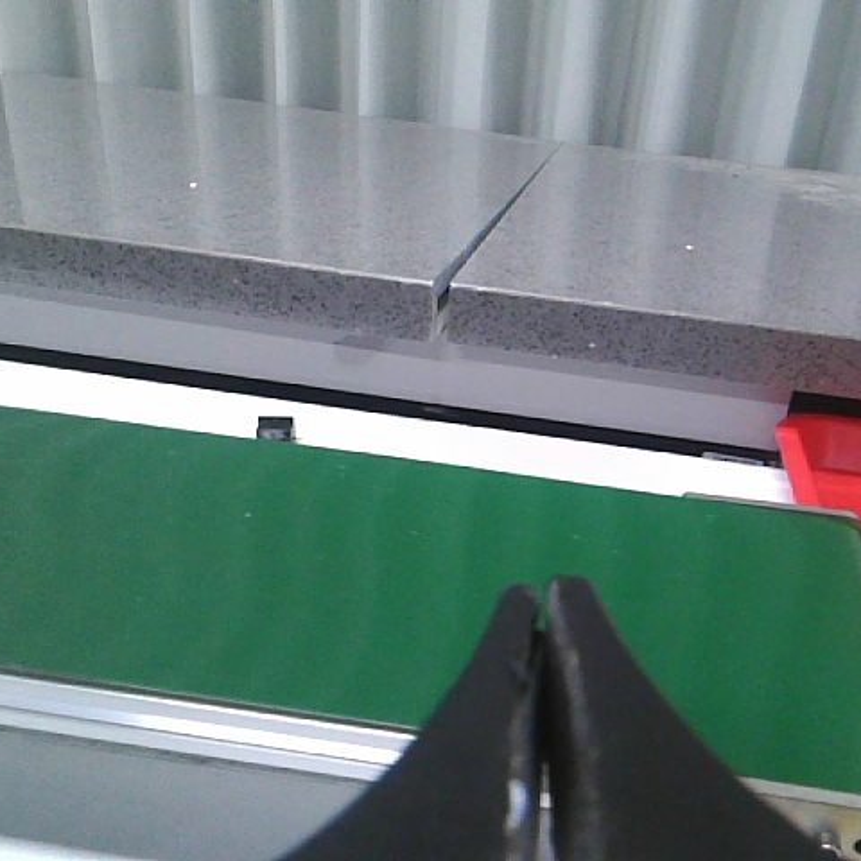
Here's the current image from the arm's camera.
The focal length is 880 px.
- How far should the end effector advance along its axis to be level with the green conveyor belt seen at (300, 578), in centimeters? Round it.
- 17 centimeters
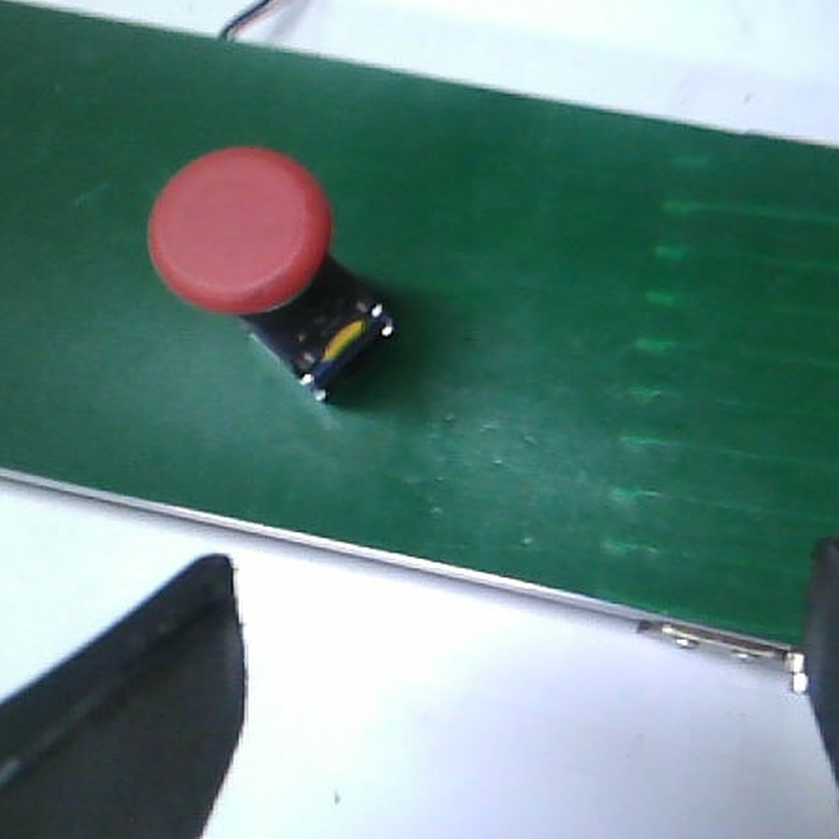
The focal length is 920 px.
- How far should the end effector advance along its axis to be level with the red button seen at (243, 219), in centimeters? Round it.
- 10 centimeters
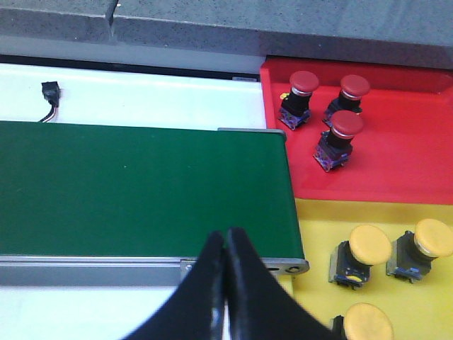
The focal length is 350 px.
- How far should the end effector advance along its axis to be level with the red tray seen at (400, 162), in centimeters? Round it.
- 35 centimeters
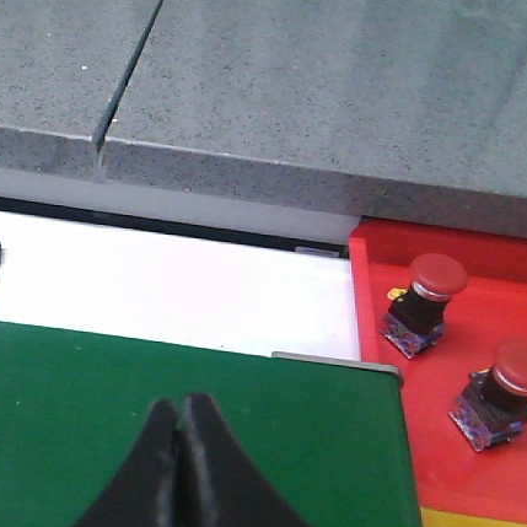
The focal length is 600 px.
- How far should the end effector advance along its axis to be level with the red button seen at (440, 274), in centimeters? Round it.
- 30 centimeters
